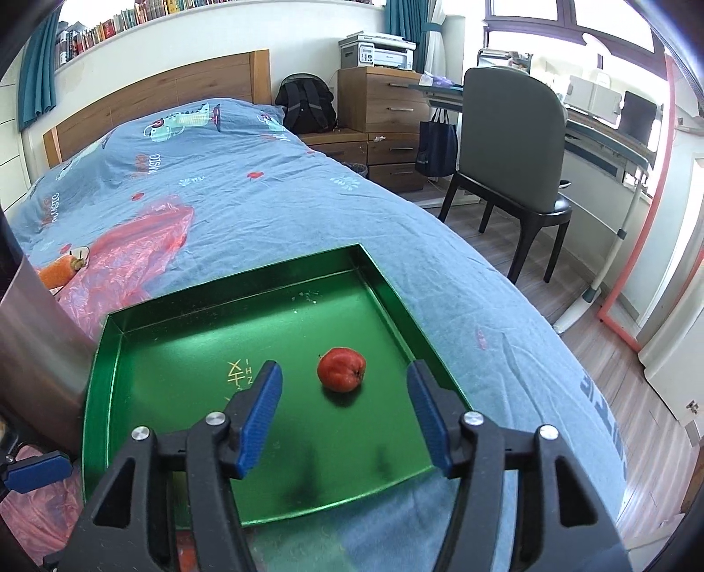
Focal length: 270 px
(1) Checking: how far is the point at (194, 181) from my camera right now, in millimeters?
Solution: 592 mm or so.
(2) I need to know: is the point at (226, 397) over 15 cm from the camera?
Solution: Yep
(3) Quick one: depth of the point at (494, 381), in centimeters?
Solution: The camera is 18.7 cm from the point at (494, 381).
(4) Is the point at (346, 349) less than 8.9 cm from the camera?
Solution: Nope
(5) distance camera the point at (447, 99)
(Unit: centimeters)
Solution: Estimated at 96.0 cm.
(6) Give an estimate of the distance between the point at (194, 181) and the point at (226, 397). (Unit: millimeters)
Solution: My estimate is 629 mm.
